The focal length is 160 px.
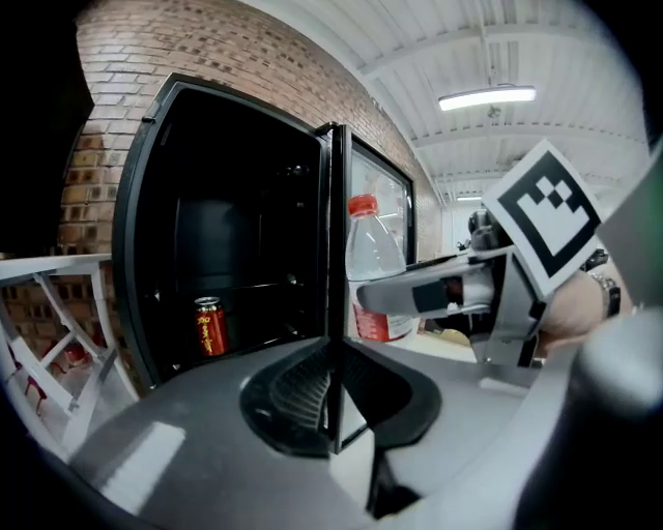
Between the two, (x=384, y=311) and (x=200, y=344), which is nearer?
(x=384, y=311)

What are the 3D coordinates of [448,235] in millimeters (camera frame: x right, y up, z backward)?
(3391, 854, -4076)

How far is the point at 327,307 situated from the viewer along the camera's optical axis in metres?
0.33

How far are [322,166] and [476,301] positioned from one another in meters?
0.37

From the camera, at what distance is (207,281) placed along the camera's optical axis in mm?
417

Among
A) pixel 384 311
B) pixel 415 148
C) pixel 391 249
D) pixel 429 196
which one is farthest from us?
pixel 429 196

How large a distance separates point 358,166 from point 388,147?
1578mm

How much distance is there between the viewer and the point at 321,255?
336mm

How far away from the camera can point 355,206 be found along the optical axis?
0.15m

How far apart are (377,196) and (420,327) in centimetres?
134.9

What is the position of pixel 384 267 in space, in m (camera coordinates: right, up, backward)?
(0.045, -0.003, -0.138)

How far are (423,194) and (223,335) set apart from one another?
325.1 centimetres

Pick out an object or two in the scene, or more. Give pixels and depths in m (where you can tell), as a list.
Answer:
- red can [209,326]: 0.242 m
- shelf [250,332]

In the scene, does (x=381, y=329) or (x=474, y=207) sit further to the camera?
(x=474, y=207)

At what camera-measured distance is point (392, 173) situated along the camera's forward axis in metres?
0.45

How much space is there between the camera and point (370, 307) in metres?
0.13

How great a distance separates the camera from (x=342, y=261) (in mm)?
305

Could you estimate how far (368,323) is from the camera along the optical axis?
0.14 meters
